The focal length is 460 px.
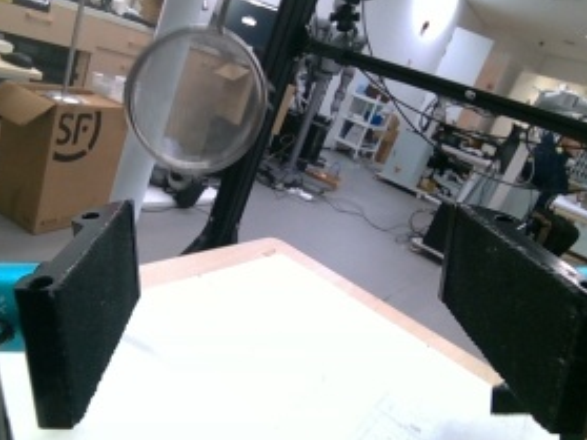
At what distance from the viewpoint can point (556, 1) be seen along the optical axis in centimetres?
502.1

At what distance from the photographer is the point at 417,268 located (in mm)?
3035

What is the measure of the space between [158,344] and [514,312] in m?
0.391

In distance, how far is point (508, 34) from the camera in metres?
5.285

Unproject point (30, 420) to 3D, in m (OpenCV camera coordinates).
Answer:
(-0.176, 0.134, 0.290)

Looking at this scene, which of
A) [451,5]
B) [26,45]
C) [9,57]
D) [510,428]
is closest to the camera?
[510,428]

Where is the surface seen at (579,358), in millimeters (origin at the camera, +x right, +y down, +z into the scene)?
(43, 21, 73)

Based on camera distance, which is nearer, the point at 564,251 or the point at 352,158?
the point at 564,251

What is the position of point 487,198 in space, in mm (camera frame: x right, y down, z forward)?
(1366, -153, 3415)

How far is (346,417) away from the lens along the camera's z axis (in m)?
0.438

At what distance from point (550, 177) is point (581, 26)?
2836mm

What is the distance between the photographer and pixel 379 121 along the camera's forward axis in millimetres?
5902

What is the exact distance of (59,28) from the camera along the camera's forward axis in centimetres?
230.3

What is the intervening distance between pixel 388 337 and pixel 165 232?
67.53 inches

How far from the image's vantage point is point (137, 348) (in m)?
0.391

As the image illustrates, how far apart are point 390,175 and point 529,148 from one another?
2.400 meters

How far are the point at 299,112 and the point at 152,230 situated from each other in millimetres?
2305

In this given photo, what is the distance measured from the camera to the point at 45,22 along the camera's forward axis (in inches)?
87.45

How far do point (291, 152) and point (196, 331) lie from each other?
3691 millimetres

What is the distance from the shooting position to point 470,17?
528.1cm

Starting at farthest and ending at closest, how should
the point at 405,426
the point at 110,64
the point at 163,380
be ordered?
the point at 110,64 > the point at 405,426 > the point at 163,380

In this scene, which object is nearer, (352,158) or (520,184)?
(520,184)

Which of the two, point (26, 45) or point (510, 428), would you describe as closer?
point (510, 428)
